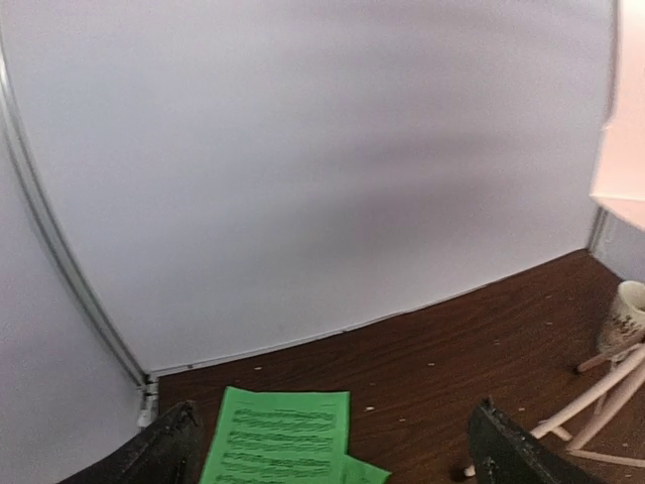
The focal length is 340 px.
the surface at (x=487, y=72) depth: 458 millimetres.
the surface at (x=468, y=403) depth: 479 millimetres.
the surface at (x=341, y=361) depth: 581 millimetres.
